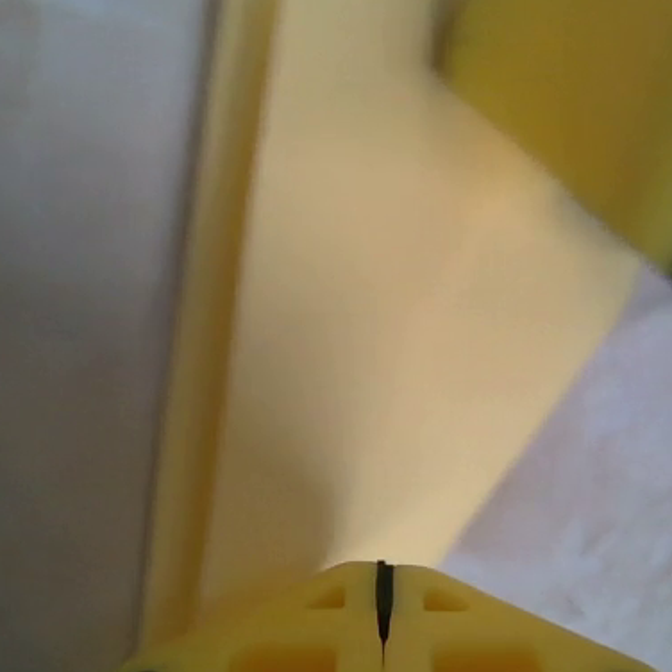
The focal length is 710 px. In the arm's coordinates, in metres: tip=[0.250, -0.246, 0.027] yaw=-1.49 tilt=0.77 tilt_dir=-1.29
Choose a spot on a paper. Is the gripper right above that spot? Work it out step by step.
Paper: at (392, 322)
Going straight down, the gripper lands at: (322, 558)
Gap right in the picture ~ 0.013 m
Gap up in the picture ~ 0.034 m
Picture right, in the arm's axes = (cos(yaw), sin(yaw)) = (cos(-1.49), sin(-1.49)) = (0.081, -0.997)
Picture up, in the arm's axes = (-sin(yaw), cos(yaw)) = (0.997, 0.081)
Move = gap right * picture right + gap up * picture up = 0.013 * (0.081, -0.997) + 0.034 * (0.997, 0.081) = (0.035, -0.010) m
Goal = tip + move = (0.250, -0.246) + (0.035, -0.010) = (0.285, -0.256) m
Distance to move = sqrt(0.035**2 + (-0.010)**2) = 0.036 m
Lined up (within 0.02 m)? 0.036 >= 0.02, so no
